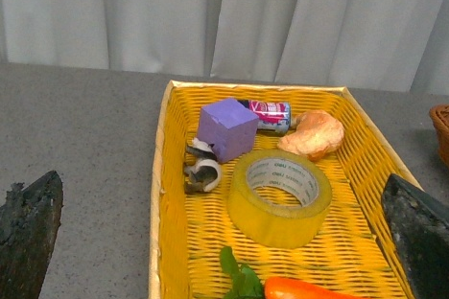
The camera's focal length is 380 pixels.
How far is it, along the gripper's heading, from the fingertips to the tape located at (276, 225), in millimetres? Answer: Approx. 207 mm
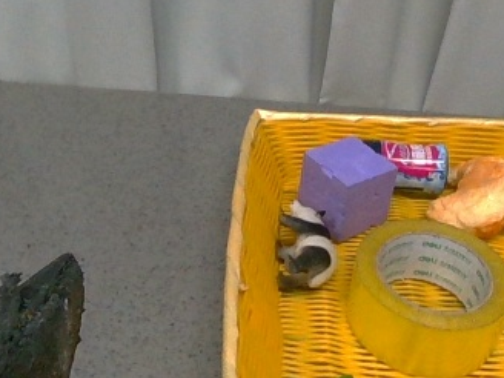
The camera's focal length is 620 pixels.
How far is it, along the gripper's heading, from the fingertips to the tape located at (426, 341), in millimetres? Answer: Approx. 207 mm
